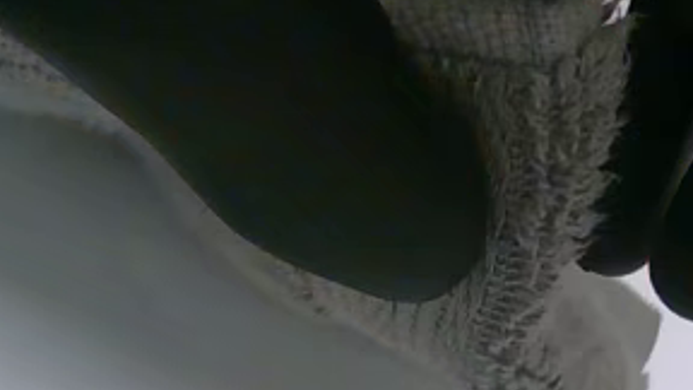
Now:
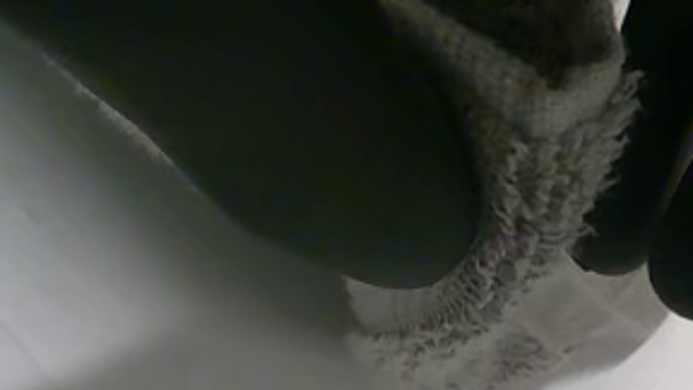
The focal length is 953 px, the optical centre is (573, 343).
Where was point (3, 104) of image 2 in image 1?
[322, 370]
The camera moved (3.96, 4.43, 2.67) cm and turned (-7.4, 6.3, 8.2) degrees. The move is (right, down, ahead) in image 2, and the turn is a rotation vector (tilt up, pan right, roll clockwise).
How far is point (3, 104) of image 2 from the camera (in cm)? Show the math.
Match in image 1: (322, 370)
Lens distortion: too large to triangulate
Estimated depth ≈ 22.9 cm
